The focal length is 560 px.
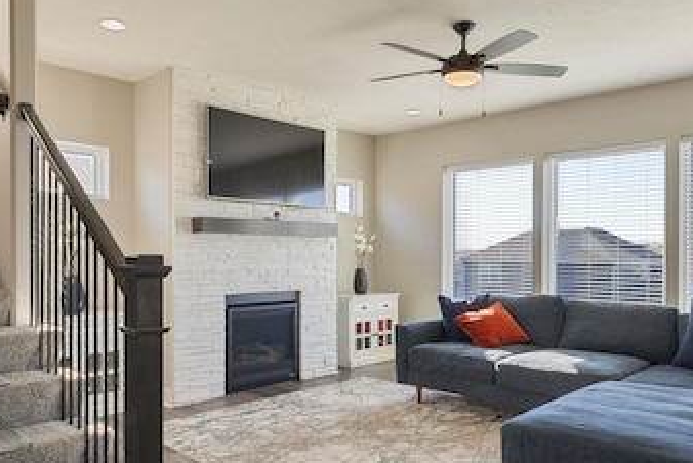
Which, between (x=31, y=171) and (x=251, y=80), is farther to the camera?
(x=251, y=80)

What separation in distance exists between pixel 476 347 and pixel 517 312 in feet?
1.97

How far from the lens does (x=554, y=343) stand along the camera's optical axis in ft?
15.7

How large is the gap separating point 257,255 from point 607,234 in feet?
11.2

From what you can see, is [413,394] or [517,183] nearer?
[413,394]

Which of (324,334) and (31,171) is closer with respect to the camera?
(31,171)

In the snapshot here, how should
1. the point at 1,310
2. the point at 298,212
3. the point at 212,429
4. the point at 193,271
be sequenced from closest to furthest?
the point at 1,310
the point at 212,429
the point at 193,271
the point at 298,212

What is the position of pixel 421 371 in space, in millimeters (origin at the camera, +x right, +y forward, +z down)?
(628, 4630, 1191)

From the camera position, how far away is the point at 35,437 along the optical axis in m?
2.06

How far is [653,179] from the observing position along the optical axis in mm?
5233

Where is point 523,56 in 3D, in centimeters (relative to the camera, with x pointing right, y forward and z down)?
(142, 457, -139)

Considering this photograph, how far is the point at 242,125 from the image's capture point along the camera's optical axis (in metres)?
5.21

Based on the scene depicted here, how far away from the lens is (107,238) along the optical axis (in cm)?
193

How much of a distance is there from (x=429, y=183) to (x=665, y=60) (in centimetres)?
292

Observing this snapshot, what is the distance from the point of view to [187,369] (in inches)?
184

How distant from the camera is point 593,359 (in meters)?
4.13

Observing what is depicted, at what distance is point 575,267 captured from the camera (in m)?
5.73

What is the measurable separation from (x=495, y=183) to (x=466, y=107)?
92 centimetres

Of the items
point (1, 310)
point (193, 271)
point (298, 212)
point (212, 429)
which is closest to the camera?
point (1, 310)

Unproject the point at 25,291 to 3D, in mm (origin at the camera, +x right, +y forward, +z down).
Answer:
(-1598, 2739, 308)

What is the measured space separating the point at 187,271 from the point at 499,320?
2.73 m

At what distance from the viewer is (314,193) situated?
5.83 metres

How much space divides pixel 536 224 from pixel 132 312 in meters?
5.00
